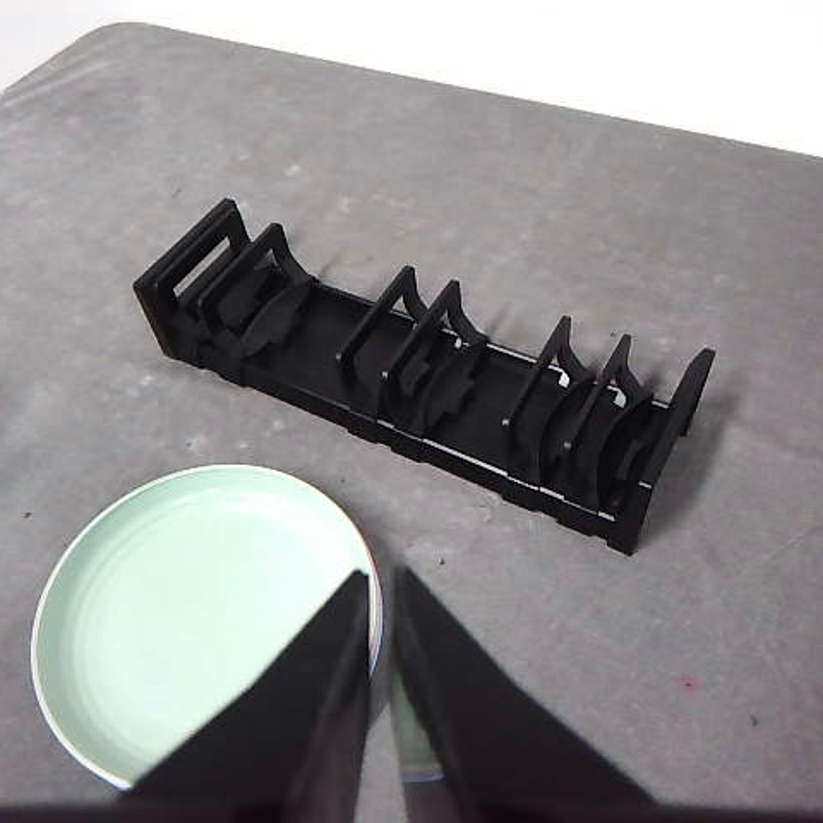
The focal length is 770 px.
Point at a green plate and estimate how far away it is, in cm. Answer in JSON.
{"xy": [175, 599], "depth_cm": 49.9}
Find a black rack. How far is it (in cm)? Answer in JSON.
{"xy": [571, 441], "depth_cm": 46.6}
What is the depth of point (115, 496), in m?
0.566
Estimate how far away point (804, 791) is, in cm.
40.4
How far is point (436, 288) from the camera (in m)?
0.667
